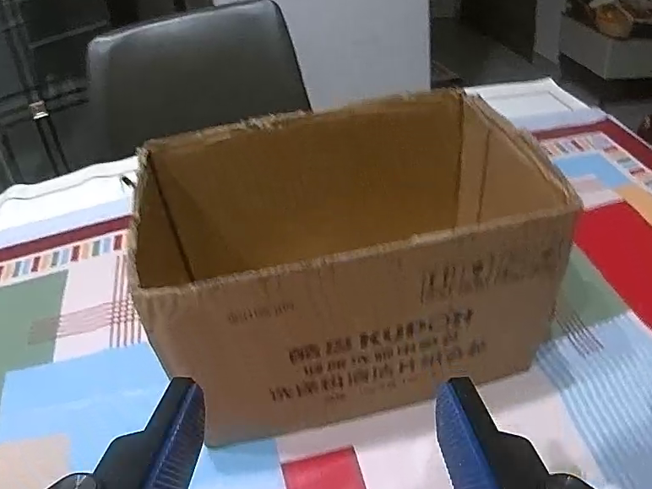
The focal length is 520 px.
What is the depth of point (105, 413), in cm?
34.4
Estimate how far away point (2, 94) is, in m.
1.287
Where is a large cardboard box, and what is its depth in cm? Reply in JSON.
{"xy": [318, 266], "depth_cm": 22.7}
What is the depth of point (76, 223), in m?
0.542
